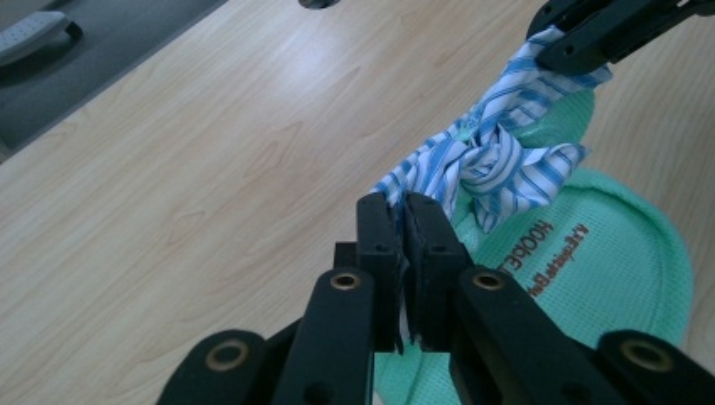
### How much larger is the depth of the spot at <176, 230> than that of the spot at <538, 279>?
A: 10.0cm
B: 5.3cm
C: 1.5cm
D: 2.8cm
B

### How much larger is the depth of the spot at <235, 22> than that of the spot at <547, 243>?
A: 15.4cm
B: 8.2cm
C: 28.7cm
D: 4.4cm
A

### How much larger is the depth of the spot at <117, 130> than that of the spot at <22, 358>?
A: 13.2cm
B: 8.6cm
B

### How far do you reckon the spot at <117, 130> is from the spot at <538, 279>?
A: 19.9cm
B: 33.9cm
B

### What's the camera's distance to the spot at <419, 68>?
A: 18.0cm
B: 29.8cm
B

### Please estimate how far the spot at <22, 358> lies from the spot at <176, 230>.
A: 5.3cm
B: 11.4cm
B

